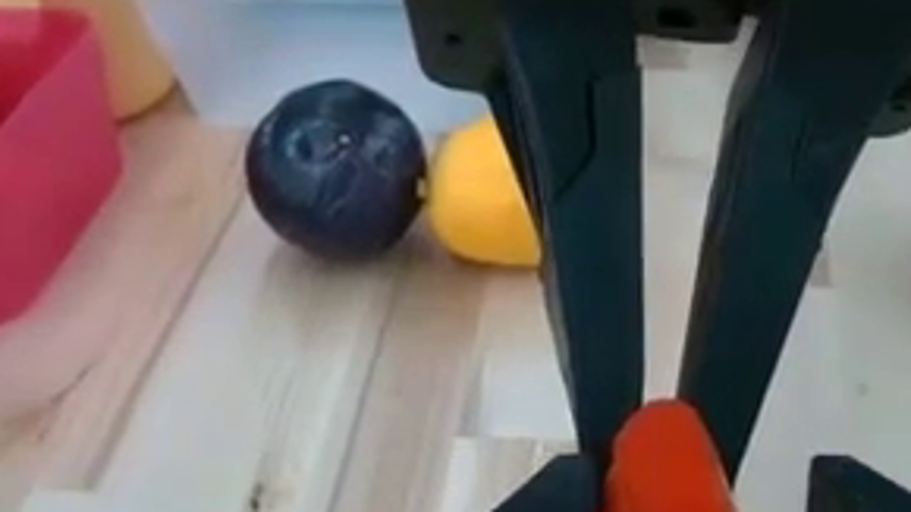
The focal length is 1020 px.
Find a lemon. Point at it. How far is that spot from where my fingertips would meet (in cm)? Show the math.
Where the fingertips would meet: pixel (704, 509), depth ≈ 11.0 cm
Lemon: pixel (485, 196), depth ≈ 37.0 cm
Forward = object depth − fingertip depth = 37.0 − 11.0 = 26.0 cm
Right of the fingertips ≈ -5.5 cm
Down from the fingertips ≈ -6.8 cm
Straight-line distance = √(forward² + right² + down²) = √(26.0² + (-5.5)² + (-6.8)²) = 27.4 cm
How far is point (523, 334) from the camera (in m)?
0.371
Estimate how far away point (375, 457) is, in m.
0.331
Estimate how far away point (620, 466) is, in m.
0.104
